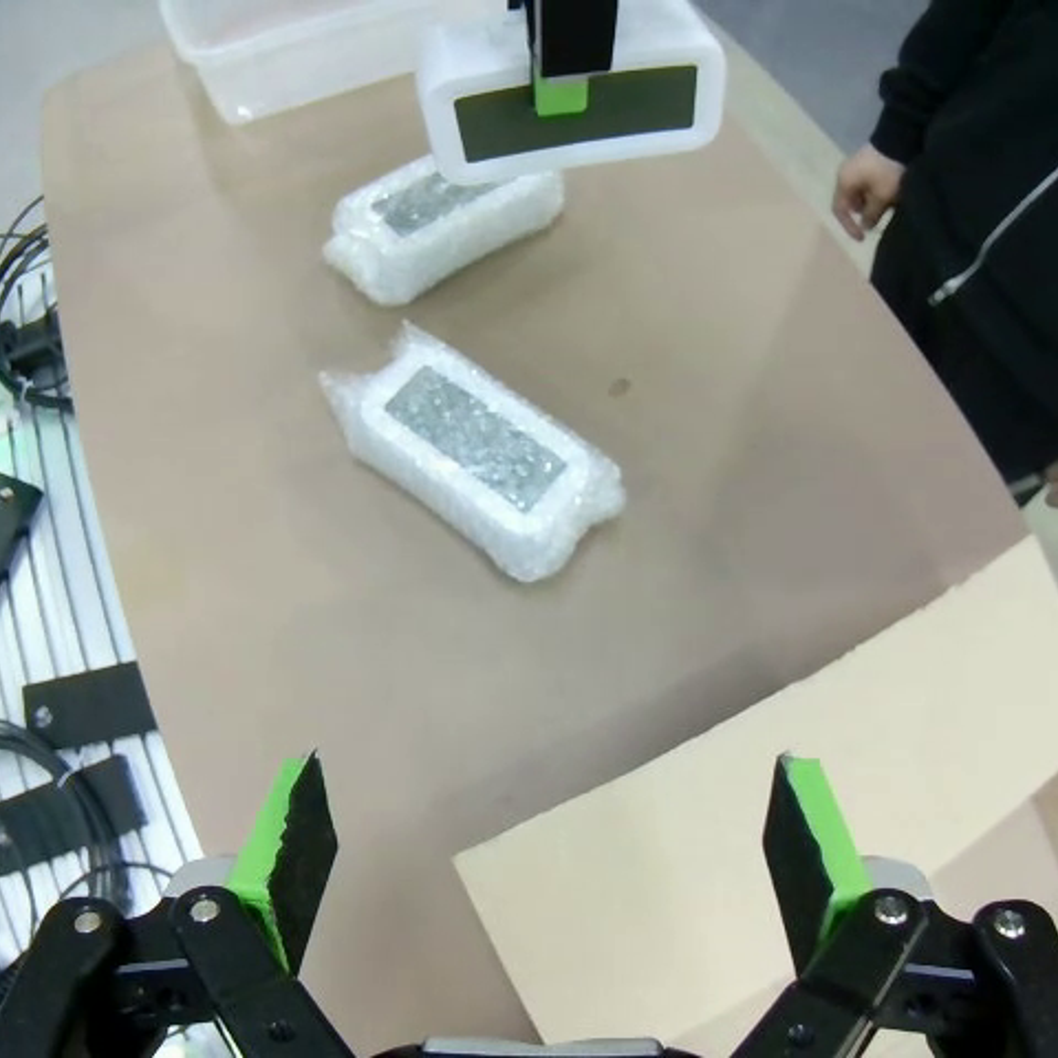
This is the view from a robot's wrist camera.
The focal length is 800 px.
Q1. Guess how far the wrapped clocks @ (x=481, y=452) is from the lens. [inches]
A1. 17.8 in from the camera.

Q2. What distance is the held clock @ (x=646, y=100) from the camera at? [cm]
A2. Estimated at 30.9 cm.

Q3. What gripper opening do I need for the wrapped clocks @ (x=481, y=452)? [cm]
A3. The wrapped clocks @ (x=481, y=452): about 8.2 cm.

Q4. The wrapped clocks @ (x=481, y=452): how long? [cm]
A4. It comes to about 15.7 cm.

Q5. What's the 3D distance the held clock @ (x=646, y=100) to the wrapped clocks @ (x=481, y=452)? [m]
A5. approx 0.216 m

